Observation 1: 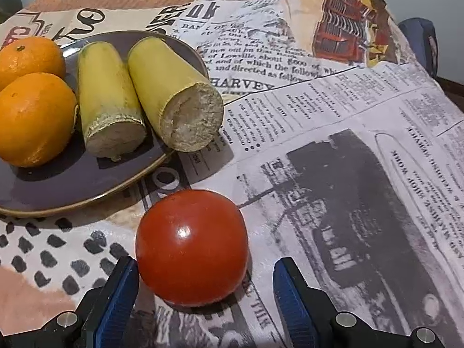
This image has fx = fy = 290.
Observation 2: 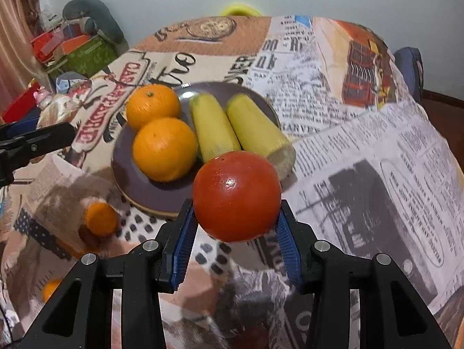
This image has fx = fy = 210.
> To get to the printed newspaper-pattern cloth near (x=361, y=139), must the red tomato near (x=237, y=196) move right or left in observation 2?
right
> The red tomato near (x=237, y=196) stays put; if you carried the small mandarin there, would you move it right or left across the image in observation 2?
right
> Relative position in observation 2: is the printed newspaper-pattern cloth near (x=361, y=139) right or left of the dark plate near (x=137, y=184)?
right
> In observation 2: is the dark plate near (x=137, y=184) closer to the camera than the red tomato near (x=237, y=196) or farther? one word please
farther
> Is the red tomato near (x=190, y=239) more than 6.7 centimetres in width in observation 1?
No.
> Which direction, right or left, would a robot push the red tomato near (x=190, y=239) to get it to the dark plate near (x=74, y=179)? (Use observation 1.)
left
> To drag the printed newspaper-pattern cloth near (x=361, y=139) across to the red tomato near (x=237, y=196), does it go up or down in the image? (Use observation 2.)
down
